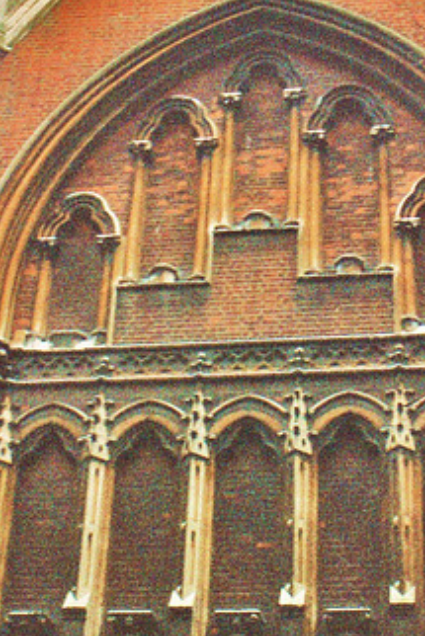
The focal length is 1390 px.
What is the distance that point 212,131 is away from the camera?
38.6 ft

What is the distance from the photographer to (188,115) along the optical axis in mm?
11998

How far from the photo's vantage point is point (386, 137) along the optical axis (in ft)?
37.5

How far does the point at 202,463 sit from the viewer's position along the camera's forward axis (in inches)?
392

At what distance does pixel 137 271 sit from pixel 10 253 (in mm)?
1053

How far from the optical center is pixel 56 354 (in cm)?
1069

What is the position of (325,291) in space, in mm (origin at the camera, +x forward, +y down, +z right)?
(10623, -204, 863)

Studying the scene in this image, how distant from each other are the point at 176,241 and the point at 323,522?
2802 mm

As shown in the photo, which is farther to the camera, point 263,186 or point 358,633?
point 263,186

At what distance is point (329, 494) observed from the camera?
9819mm

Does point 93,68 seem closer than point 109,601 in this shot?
No

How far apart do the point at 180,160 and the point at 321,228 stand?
146 centimetres

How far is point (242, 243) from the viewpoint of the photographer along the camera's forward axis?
11.1 metres

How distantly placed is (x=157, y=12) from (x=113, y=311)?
10.3 feet

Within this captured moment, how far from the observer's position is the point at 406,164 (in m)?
11.3

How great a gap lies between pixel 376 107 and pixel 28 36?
10.6 ft

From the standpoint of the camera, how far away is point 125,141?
39.3 ft

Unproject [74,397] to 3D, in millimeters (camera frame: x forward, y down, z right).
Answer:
(10502, 602, -1039)

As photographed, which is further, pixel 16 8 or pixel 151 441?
pixel 16 8

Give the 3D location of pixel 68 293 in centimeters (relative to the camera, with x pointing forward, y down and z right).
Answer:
(1121, -20, -116)

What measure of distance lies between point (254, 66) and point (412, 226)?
2.34 meters
